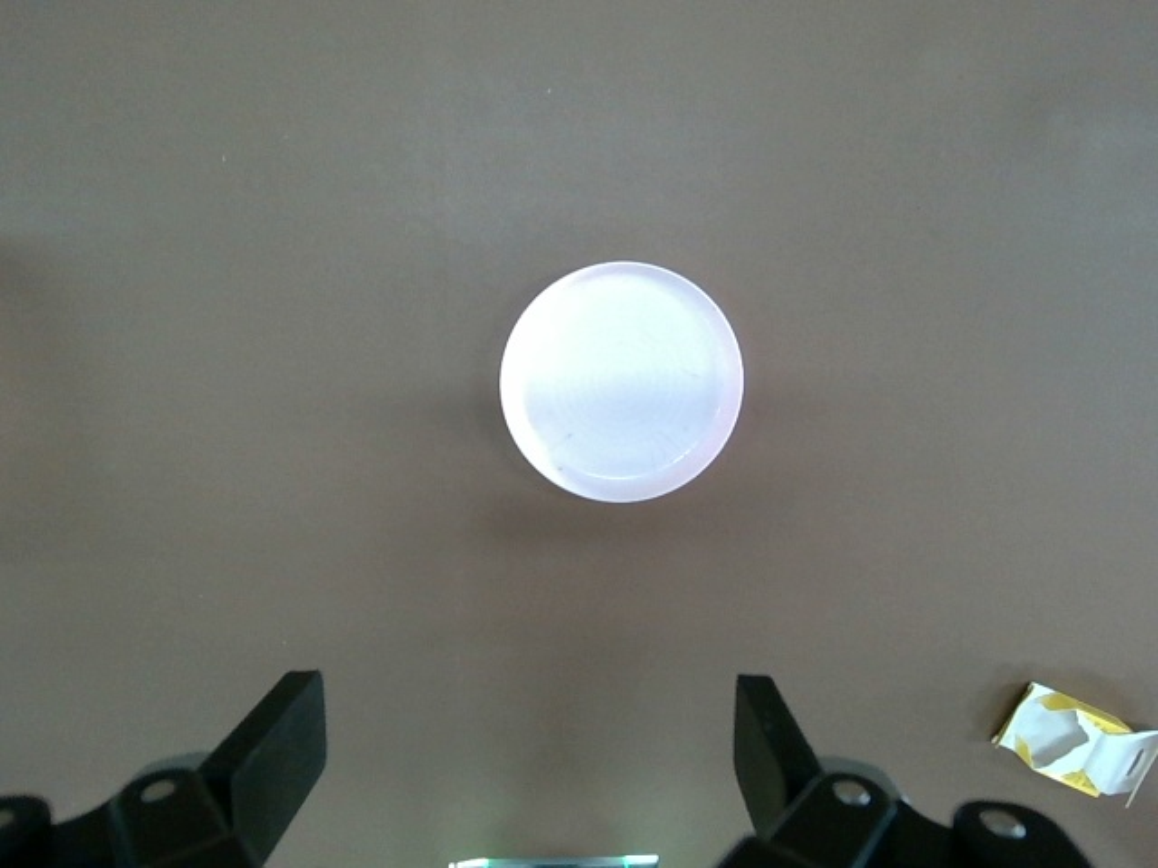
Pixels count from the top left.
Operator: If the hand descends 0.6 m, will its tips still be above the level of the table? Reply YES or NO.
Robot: NO.
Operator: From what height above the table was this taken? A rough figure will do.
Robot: It's 0.54 m up.
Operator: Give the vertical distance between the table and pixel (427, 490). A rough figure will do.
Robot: Its height is 0.00 m.
